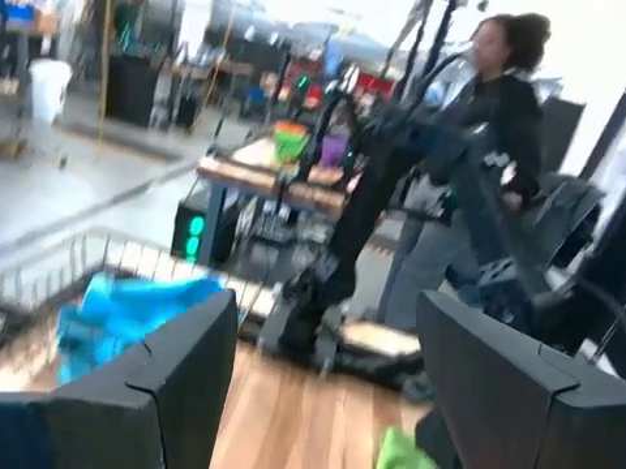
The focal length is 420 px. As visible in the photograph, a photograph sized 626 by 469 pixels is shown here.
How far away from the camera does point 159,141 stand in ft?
17.438

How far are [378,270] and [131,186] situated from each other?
2.238 metres

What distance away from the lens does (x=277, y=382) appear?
0.618 m

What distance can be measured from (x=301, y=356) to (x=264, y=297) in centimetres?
17.3

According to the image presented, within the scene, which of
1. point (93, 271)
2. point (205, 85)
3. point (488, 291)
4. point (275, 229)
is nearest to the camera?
point (488, 291)

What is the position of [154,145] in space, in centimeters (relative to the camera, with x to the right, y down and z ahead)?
(-193.8, -109.1, 507.2)

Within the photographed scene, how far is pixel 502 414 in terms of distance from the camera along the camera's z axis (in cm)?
7.1

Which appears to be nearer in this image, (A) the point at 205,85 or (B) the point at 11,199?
(B) the point at 11,199

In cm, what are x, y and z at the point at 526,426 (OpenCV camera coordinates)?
(3.3, 3.0, 6.6)

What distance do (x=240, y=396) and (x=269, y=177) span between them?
4.134ft

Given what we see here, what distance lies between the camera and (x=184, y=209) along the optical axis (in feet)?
7.106

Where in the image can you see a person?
(500, 117)

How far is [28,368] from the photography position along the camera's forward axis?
511mm

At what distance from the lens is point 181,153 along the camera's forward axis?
16.727 feet

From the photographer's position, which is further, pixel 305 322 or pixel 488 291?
pixel 305 322

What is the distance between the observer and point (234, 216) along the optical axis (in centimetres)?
217.2

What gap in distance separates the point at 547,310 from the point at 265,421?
359 mm

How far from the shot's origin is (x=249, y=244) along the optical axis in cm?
268.0
